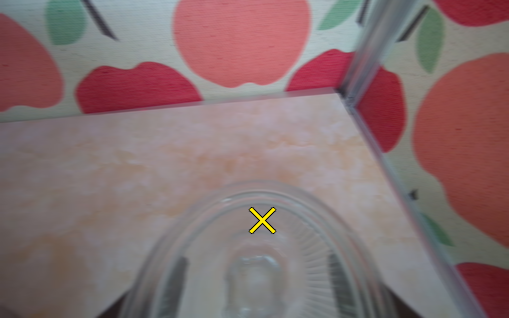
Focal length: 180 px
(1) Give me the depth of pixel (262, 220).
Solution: approx. 19 cm
